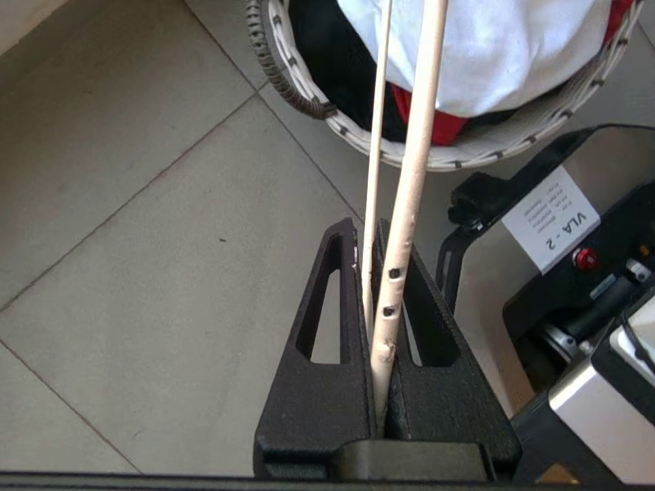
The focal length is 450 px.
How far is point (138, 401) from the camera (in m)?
0.817
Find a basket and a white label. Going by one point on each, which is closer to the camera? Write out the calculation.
Basket: at (492, 142), depth ≈ 48.4 cm
White label: at (552, 219), depth ≈ 57.2 cm
Depths: 48.4 < 57.2
Answer: basket
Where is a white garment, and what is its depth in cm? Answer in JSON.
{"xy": [519, 43], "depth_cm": 38.2}
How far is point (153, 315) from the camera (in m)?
0.795
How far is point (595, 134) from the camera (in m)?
0.557
